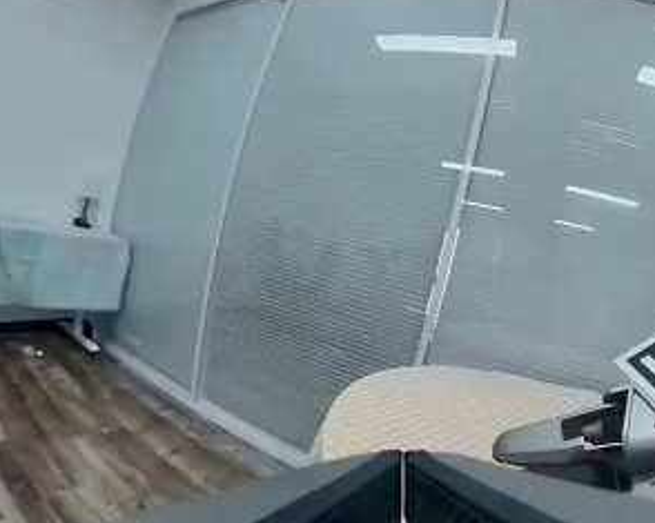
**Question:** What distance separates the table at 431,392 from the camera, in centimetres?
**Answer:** 67.3 centimetres

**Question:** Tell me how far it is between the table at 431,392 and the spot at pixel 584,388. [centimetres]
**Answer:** 71.1 centimetres

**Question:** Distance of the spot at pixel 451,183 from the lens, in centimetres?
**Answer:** 118.5 centimetres

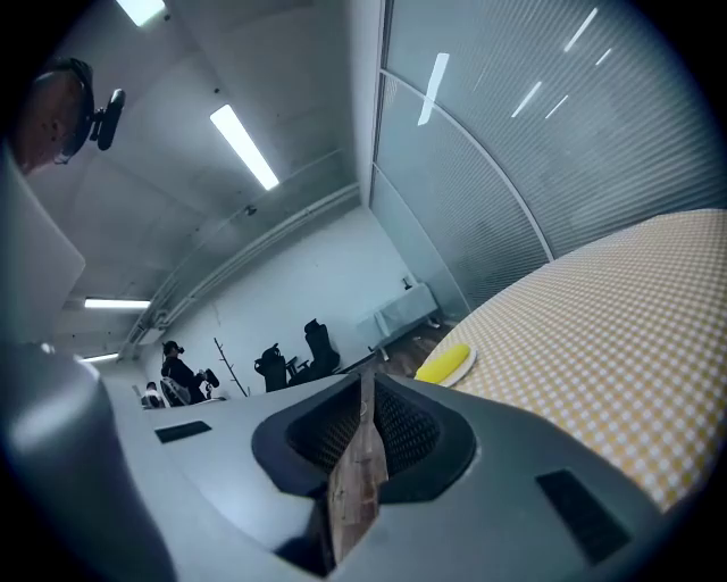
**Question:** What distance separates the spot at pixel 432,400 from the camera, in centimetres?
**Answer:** 6.9 centimetres

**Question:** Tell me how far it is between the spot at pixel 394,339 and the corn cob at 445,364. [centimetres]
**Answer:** 271.8 centimetres

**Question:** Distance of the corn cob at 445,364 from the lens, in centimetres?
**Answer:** 38.6 centimetres

